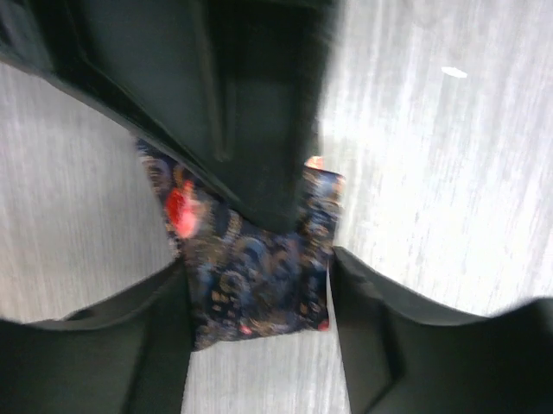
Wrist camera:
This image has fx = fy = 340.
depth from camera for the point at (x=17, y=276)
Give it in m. Maybe 0.152 meters.
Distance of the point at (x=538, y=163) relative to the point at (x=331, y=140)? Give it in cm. approx 9.7 centimeters
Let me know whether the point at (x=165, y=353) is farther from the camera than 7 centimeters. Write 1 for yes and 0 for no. 1
